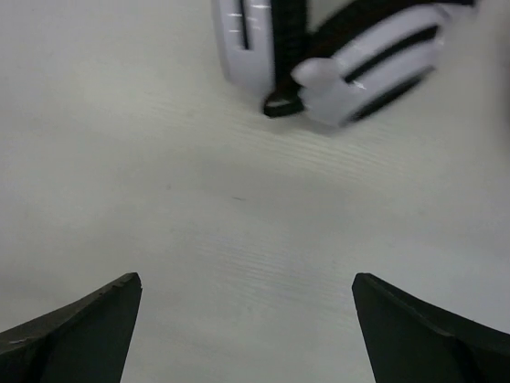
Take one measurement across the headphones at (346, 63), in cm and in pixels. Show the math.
Actual span ≈ 12.6 cm
Edges: (221, 63), (435, 63)
Apparent span = 435 - 221 = 214 px
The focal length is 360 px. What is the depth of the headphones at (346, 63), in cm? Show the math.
Depth = focal length × actual span / apparent span = 360 × 12.6 / 214 = 21.2 cm
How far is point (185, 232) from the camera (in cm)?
31.8
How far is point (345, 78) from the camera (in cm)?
20.1
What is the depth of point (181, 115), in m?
0.30
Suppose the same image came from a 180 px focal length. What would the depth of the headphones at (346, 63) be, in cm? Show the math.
Depth = focal length × actual span / apparent span = 180 × 12.6 / 214 = 10.6 cm
